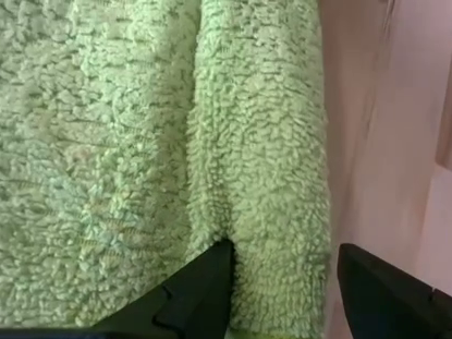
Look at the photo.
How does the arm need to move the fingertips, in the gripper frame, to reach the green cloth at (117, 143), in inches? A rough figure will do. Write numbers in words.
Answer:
Two inches left / one inch up / zero inches forward
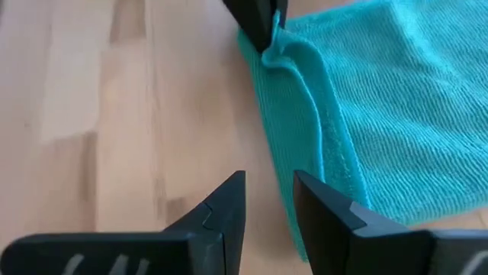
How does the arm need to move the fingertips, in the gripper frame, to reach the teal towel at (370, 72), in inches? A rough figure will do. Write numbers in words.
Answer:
Three inches right / two inches up / three inches forward
